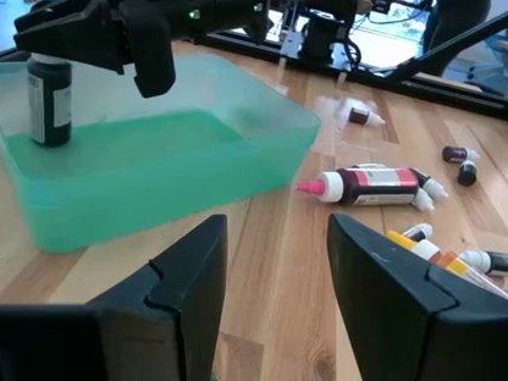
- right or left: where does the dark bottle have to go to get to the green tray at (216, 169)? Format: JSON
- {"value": "right"}
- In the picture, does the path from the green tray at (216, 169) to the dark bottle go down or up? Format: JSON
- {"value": "up"}
